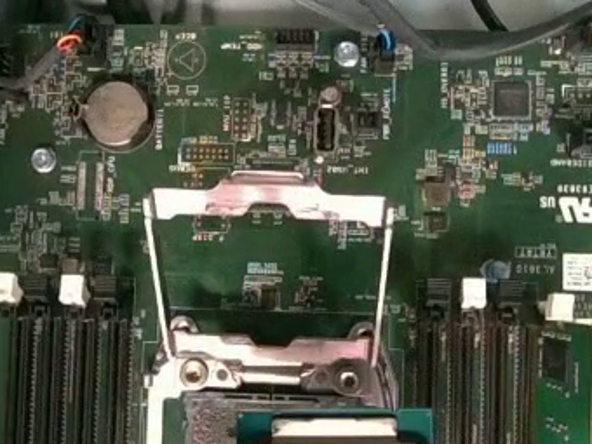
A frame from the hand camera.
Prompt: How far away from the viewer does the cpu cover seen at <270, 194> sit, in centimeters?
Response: It's roughly 21.0 cm from the lens.

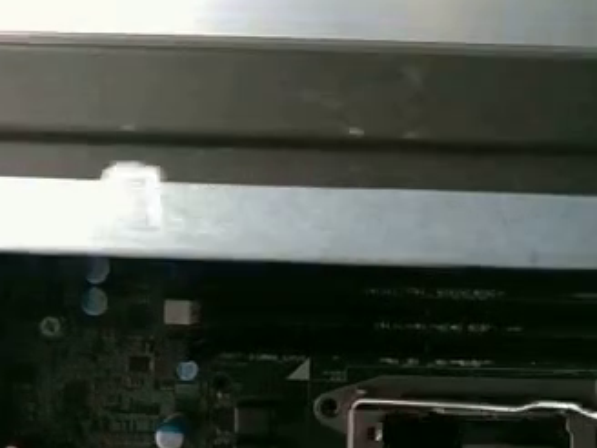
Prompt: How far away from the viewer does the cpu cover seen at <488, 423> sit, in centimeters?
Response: It's roughly 20.6 cm from the lens.

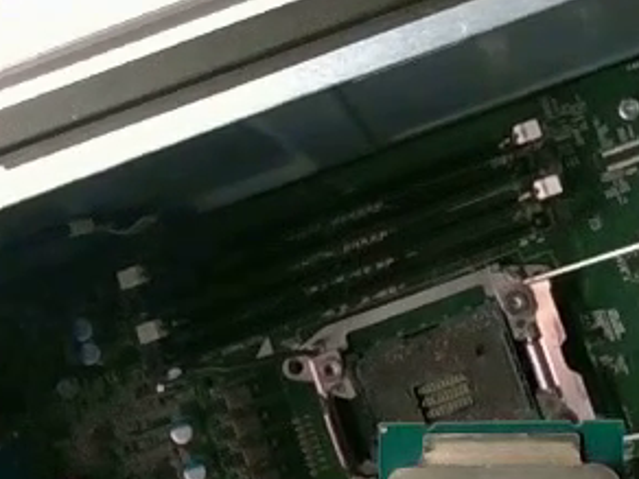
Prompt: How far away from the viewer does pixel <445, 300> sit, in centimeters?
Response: It's roughly 31.1 cm from the lens.

